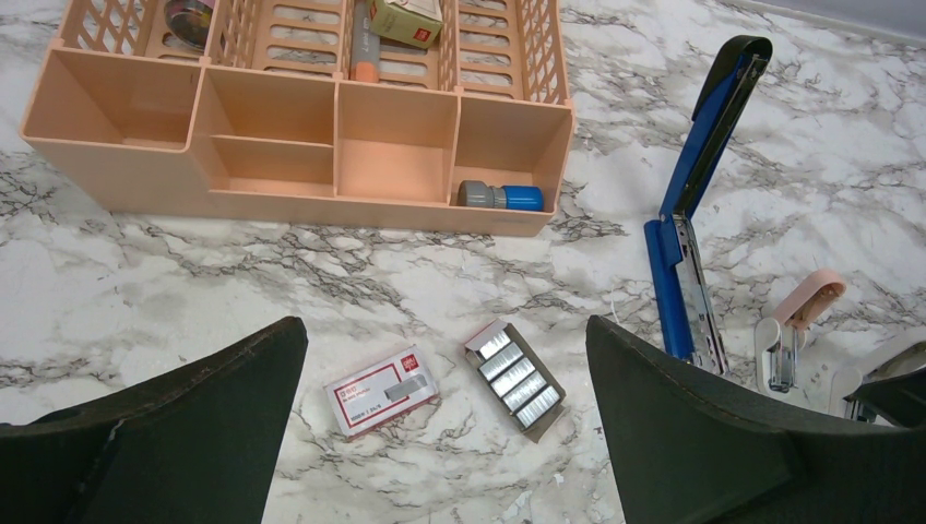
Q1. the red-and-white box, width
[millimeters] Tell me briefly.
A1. 37 mm, roughly.

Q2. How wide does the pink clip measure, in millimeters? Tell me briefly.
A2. Roughly 28 mm.

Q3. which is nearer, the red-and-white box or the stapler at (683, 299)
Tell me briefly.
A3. The red-and-white box is nearer.

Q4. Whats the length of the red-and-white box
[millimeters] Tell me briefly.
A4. About 66 mm, I think.

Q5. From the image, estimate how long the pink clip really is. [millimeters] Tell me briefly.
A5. Somewhere around 55 mm.

